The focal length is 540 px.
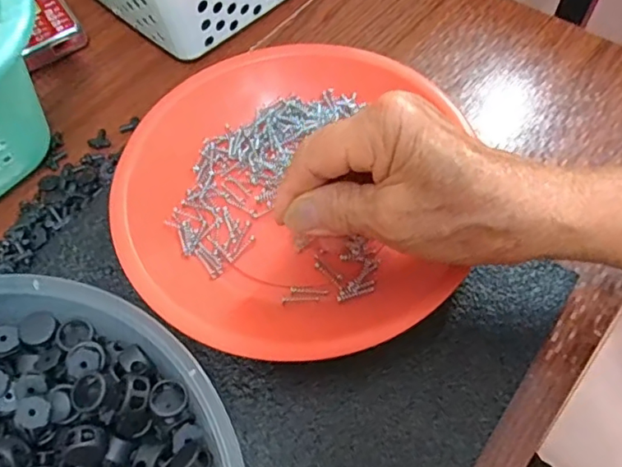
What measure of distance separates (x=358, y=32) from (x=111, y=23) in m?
0.190

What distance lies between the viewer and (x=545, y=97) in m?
0.360

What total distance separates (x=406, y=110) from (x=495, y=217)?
5.3cm

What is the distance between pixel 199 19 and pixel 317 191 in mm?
181

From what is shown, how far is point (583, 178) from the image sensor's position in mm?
213

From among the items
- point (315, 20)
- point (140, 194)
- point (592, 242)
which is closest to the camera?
point (592, 242)

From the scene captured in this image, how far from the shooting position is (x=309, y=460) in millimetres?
242

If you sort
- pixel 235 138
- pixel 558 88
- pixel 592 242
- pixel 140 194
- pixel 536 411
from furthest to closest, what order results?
pixel 558 88
pixel 235 138
pixel 140 194
pixel 536 411
pixel 592 242

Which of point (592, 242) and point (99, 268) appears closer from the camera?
point (592, 242)

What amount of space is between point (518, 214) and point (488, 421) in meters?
0.102

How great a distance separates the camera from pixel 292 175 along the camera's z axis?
24.5cm

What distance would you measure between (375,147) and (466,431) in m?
0.135

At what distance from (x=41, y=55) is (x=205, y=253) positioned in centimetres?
21.6

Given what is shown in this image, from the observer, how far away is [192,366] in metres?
0.230

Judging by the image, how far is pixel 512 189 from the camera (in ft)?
0.676

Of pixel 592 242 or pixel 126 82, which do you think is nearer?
pixel 592 242

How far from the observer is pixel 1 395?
235 mm

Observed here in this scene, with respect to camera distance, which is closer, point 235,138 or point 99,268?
point 99,268

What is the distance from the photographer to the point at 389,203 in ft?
0.697

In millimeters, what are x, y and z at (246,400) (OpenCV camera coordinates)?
(-31, 80, 257)

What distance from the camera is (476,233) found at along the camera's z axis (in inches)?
8.14

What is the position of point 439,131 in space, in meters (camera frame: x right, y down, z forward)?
(0.050, -0.040, 0.210)

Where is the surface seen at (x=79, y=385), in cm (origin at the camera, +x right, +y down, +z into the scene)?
(-10.1, 6.6, 23.3)
